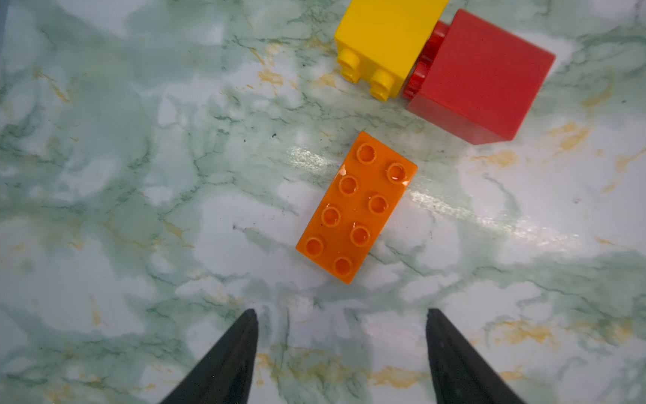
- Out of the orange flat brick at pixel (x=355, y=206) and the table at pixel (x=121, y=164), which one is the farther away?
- the table
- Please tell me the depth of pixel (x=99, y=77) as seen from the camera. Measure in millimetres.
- around 144 mm
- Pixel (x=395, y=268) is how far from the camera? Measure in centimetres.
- around 13.4 cm
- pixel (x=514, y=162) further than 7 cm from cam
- yes
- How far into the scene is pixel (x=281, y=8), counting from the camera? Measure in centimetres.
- around 12.4 cm
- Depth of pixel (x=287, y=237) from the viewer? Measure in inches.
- around 5.5 in
